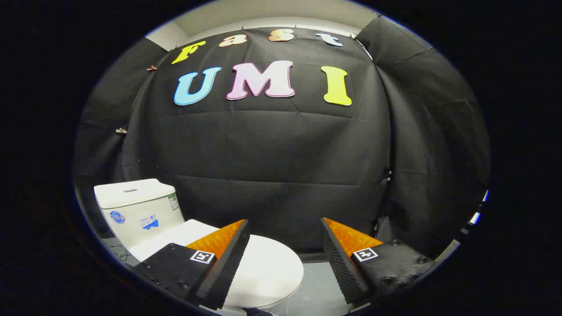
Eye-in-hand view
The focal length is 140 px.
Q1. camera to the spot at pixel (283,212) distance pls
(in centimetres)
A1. That's 67.9 centimetres.

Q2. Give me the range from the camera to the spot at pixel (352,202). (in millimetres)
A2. Somewhere near 686 millimetres.

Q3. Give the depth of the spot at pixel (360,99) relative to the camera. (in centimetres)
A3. The camera is 65.3 centimetres from the spot at pixel (360,99).

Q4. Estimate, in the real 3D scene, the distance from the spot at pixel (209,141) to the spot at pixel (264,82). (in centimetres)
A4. 45.1 centimetres or so.

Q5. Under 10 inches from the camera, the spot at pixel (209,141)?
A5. No

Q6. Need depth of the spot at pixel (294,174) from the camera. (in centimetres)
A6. About 67.1 centimetres from the camera.

